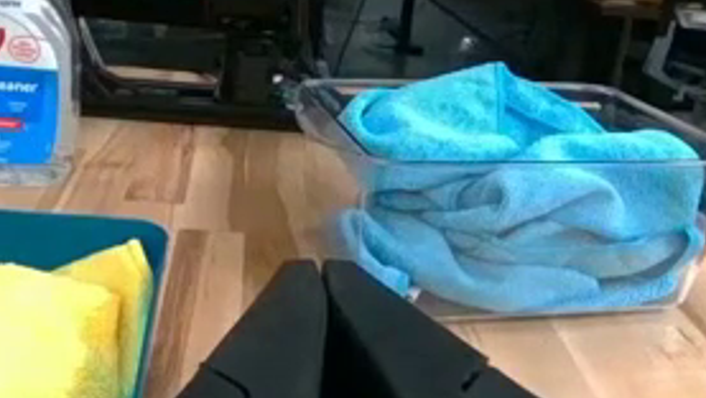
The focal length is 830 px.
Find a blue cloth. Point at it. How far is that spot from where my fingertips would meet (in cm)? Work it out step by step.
Where the fingertips would meet: at (328, 298), depth ≈ 10.9 cm
Blue cloth: at (536, 220), depth ≈ 45.5 cm
Forward = object depth - fingertip depth = 45.5 - 10.9 = 34.6 cm
Right of the fingertips ≈ 14.8 cm
Down from the fingertips ≈ 1.7 cm
Distance = sqrt(forward^2 + right^2 + down^2) = sqrt(34.6^2 + 14.8^2 + 1.7^2) = 37.7 cm
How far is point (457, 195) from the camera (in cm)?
46.0
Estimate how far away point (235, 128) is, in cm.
77.5
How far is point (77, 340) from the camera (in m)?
0.332
